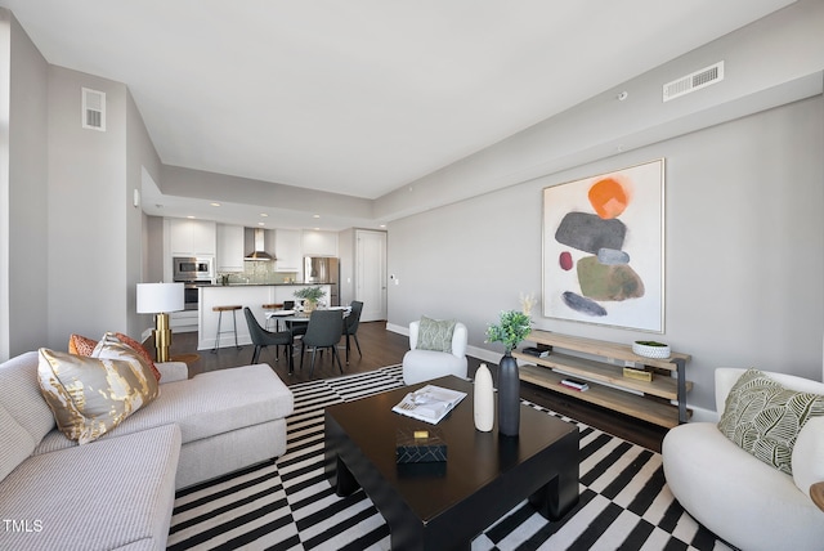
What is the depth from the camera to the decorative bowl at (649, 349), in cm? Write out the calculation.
Edge pixels: (631, 347), (671, 351)
Real span parallel to the image plane ≈ 33.3 cm
Span in pixels = √((671 - 631)² + (351 - 347)²) = 40 px
Focal length ≈ 300 px
Distance = focal length × real span / span in pixels = 300 × 33.3 / 40 = 249.8 cm
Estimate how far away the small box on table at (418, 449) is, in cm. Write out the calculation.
Edge pixels: (395, 447), (446, 445)
Real span parallel to the image plane ≈ 23.2 cm
Span in pixels = √((446 - 395)² + (447 - 445)²) = 51 px
Distance = focal length × real span / span in pixels = 300 × 23.2 / 51 = 136.5 cm
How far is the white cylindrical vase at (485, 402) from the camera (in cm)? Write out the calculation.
Edge pixels: (483, 363), (483, 432)
Real span parallel to the image plane ≈ 37.6 cm
Span in pixels = 432 - 363 = 69 px
Distance = focal length × real span / span in pixels = 300 × 37.6 / 69 = 163.5 cm
